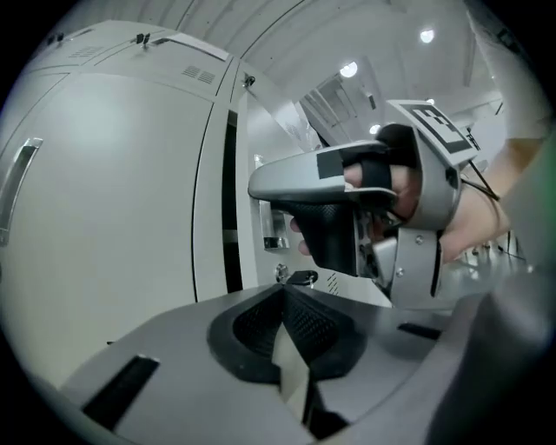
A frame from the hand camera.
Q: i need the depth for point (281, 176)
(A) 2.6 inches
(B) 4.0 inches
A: B
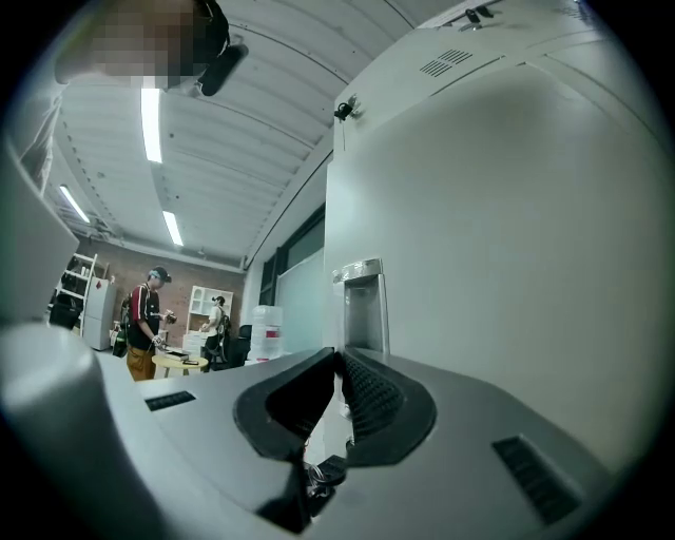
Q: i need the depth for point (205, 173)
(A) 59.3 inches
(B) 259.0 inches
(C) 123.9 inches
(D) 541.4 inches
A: A
